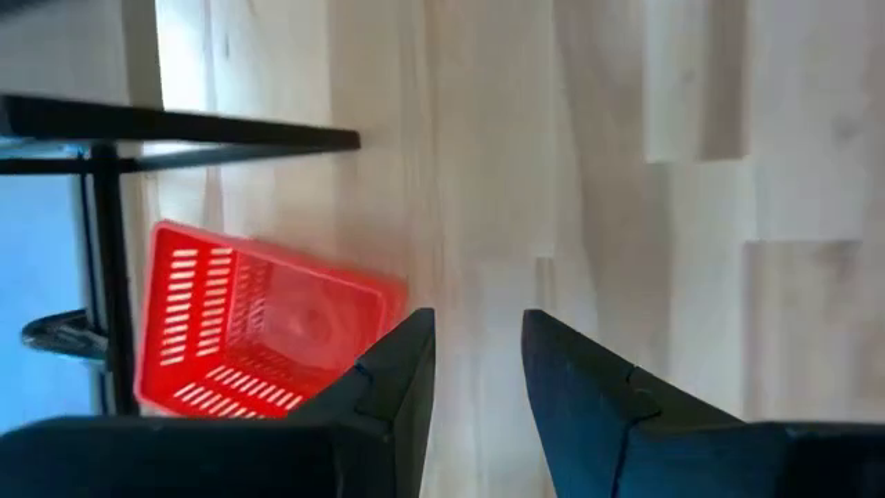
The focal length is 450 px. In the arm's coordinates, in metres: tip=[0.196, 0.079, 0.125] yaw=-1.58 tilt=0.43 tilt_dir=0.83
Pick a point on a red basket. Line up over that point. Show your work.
Red basket: pixel (266, 318)
Where the gripper would land: (551, 271)
Gap right in the image ≈ -0.189 m
Gap up in the image ≈ -0.039 m
Image right, in the arm's axes = (cos(yaw), sin(yaw)) = (cos(-1.58), sin(-1.58)) = (-0.009, -1.000)
Image up, in the arm's axes = (-sin(yaw), cos(yaw)) = (1.000, -0.009)
Move = gap right × image right + gap up × image up = -0.189 × (-0.009, -1.000) + (-0.039) × (1.000, -0.009) = (-0.037, 0.189) m
Target = tip + move = (0.196, 0.079) + (-0.037, 0.189) = (0.159, 0.268) m
Distance to move = √((-0.037)² + 0.189²) = 0.193 m
Lined up already (within 0.02 m)? 0.193 ≥ 0.02, so no
